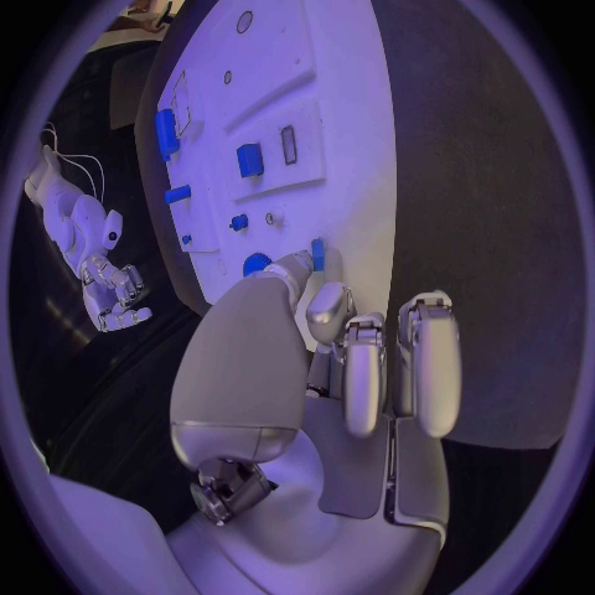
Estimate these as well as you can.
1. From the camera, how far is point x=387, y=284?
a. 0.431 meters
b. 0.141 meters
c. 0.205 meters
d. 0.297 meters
b
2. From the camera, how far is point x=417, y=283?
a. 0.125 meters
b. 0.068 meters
a
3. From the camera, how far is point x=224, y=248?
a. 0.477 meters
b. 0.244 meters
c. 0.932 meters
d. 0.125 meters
b
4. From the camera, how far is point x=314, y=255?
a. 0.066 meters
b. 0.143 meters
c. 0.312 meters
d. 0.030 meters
b
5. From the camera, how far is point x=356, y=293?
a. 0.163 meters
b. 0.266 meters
a
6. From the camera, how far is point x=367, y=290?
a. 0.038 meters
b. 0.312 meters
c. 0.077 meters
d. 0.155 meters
d
